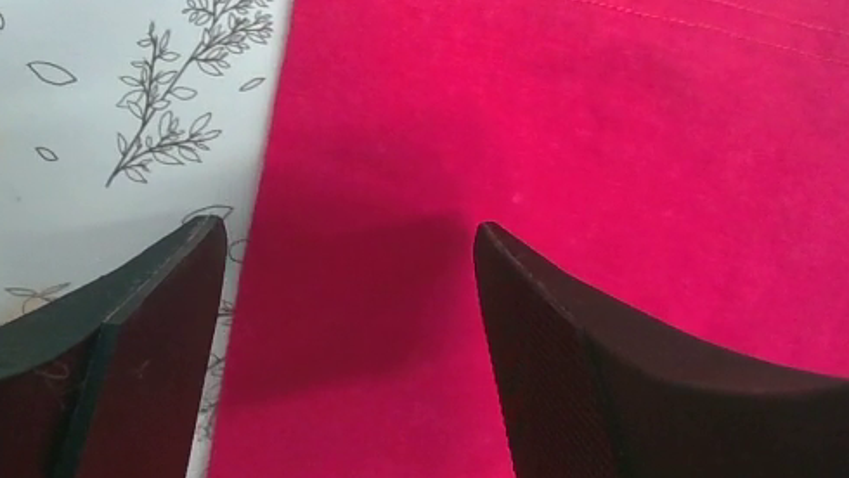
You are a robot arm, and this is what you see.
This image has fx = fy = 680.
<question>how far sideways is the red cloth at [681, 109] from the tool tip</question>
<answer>My estimate is 7.9 cm right.</answer>
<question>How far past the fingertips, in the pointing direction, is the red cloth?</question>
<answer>2.8 cm forward.</answer>
